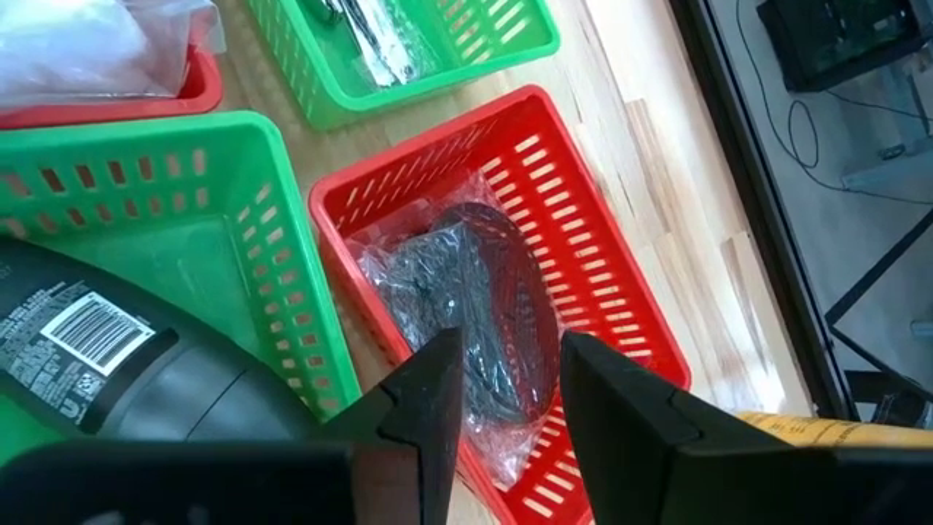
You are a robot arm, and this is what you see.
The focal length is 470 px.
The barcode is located 4.5 inches from the end effector's fingertips.
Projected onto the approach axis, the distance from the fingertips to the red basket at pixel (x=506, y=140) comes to 4.9 inches.
